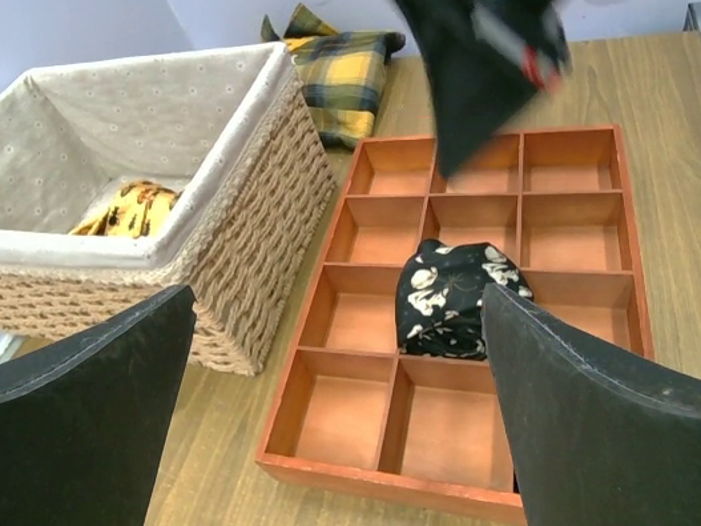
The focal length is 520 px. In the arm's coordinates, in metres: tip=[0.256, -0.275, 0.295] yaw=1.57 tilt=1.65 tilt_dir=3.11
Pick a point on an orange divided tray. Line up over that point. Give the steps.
Orange divided tray: at (448, 457)
Spot straight below the gripper: below the picture
Gap right in the picture ≈ -0.003 m
Gap up in the picture ≈ 0.057 m
Picture right, in the arm's axes = (cos(yaw), sin(yaw)) = (cos(1.57), sin(1.57)) = (0.001, 1.000)
Picture up, in the arm's axes = (-sin(yaw), cos(yaw)) = (-1.000, 0.001)
Move = gap right × picture right + gap up × picture up = -0.003 × (0.001, 1.000) + 0.057 × (-1.000, 0.001) = (-0.057, -0.003) m
Target = tip + move = (0.256, -0.275) + (-0.057, -0.003) = (0.199, -0.278) m
Distance to move = √((-0.057)² + (-0.003)²) = 0.057 m
Already lined up (within 0.02 m)? 0.057 ≥ 0.02, so no
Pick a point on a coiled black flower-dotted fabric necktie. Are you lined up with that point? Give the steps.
Coiled black flower-dotted fabric necktie: at (442, 284)
Spot straight below the gripper: below the picture
Gap right in the picture ≈ 0.018 m
Gap up in the picture ≈ 0.140 m
Picture right, in the arm's axes = (cos(yaw), sin(yaw)) = (cos(1.57), sin(1.57)) = (0.001, 1.000)
Picture up, in the arm's axes = (-sin(yaw), cos(yaw)) = (-1.000, 0.001)
Move = gap right × picture right + gap up × picture up = 0.018 × (0.001, 1.000) + 0.140 × (-1.000, 0.001) = (-0.140, 0.018) m
Target = tip + move = (0.256, -0.275) + (-0.140, 0.018) = (0.116, -0.257) m
Distance to move = √((-0.140)² + 0.018²) = 0.141 m
Lined up (within 0.02 m)? 0.141 ≥ 0.02, so no
